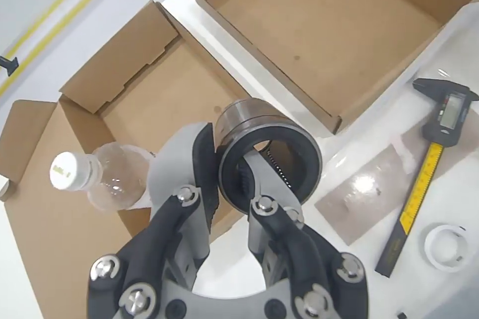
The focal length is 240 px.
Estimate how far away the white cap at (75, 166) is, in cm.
18.8
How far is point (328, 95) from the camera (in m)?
0.311
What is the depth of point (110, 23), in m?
1.677
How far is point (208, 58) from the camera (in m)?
0.331
